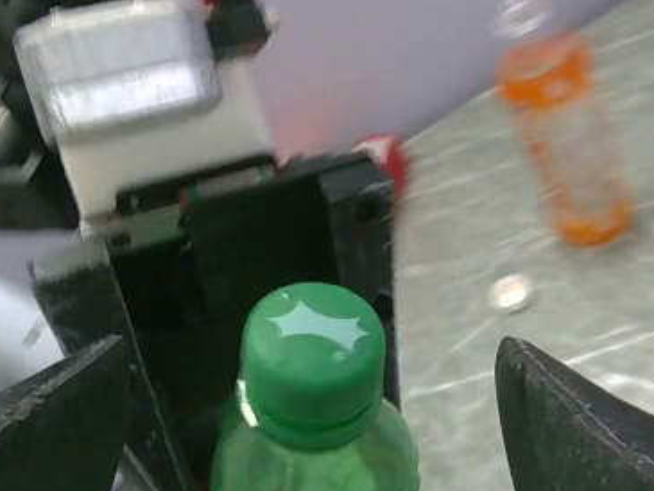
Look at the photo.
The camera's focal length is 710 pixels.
Is the green cap seen at (312, 334) less than 6 cm wide? True or false?
=> True
On the screen, to get to the green cap seen at (312, 334), which vertical direction does the bottle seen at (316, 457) need to take?
=> Up
